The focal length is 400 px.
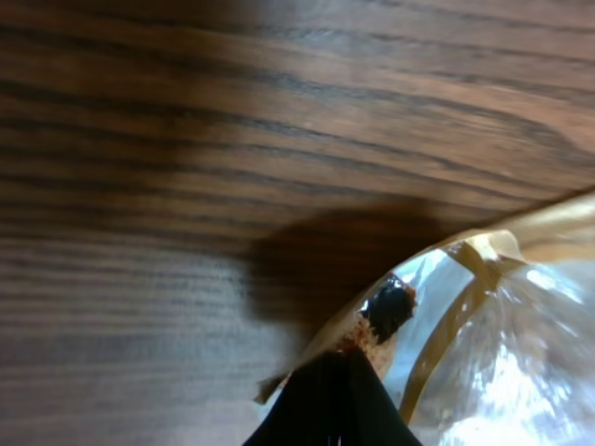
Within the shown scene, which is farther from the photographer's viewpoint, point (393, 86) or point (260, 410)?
point (260, 410)

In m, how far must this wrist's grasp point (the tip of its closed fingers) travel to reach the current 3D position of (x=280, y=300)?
0.023

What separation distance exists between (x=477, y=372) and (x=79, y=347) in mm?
112

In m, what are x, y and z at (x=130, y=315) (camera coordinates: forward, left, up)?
(0.102, 0.040, -0.023)

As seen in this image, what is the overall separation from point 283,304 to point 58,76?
0.070 meters

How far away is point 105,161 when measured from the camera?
0.085 meters

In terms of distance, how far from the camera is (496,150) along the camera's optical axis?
9.8 cm

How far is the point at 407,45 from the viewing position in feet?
0.272

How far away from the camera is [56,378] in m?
0.107

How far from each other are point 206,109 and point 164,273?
0.040 m

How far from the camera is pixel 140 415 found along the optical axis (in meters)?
0.118

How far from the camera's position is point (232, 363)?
0.115 metres

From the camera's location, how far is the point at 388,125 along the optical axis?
0.090 meters

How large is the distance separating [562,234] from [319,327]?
0.080 metres

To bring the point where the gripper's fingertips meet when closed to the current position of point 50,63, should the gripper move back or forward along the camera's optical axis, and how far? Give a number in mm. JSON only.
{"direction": "back", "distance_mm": 19}

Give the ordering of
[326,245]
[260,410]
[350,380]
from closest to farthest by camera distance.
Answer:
[350,380], [326,245], [260,410]

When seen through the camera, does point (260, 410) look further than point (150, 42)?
Yes

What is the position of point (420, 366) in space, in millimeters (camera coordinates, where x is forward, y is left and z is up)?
(114, -36, -42)

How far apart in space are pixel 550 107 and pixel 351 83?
5.3 cm

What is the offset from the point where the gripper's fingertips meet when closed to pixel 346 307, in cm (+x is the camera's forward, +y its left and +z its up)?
(1.7, -0.6, 1.0)

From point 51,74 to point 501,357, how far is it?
0.447 ft

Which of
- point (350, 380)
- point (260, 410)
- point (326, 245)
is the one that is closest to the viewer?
point (350, 380)

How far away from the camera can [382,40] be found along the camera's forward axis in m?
0.082

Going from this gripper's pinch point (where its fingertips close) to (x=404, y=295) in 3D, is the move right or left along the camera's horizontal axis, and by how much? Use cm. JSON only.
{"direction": "right", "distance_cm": 2.1}

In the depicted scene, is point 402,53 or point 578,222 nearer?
point 402,53

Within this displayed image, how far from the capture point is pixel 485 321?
11.6 centimetres

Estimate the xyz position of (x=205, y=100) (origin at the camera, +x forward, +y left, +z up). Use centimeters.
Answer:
(8.2, 1.8, 2.4)
